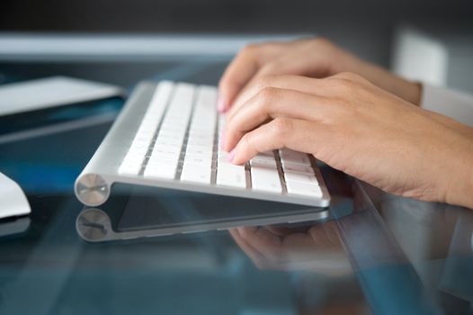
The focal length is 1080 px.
Prompt: Tell me the actual length of the keyboard key located at [304, 189]. I need it in cm.
Response: 1.8 centimeters.

Prompt: Tell me the distance from the viewpoint to the keyboard key located at [304, 189].
1. 54.8 centimeters
2. 37.6 centimeters
Response: 1.

Prompt: How distant is the keyboard located at [190, 153] from the keyboard key located at [304, 189]?
1. 22.9 centimeters
2. 6.6 centimeters
3. 3.6 centimeters
4. 12.3 centimeters
Response: 2.

